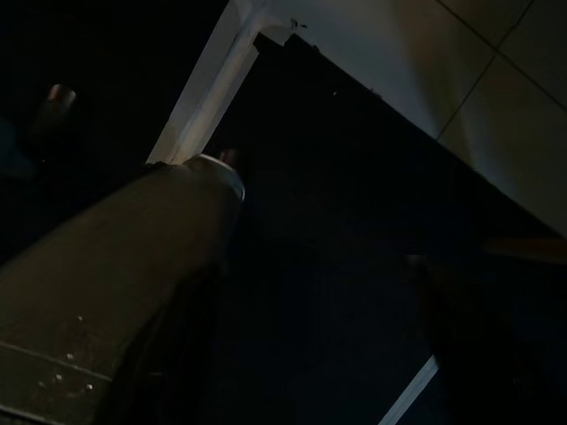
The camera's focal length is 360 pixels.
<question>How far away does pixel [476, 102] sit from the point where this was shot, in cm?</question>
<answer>The camera is 63.5cm from pixel [476, 102].</answer>
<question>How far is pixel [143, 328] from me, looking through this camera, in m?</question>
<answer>0.083m or so.</answer>
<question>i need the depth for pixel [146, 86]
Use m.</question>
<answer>0.568m.</answer>
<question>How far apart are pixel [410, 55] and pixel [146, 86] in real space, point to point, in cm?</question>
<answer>Straight line: 43.6cm.</answer>
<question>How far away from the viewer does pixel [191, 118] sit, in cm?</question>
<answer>I'd estimate 59.0cm.</answer>
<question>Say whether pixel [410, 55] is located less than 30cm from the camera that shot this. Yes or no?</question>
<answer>no</answer>
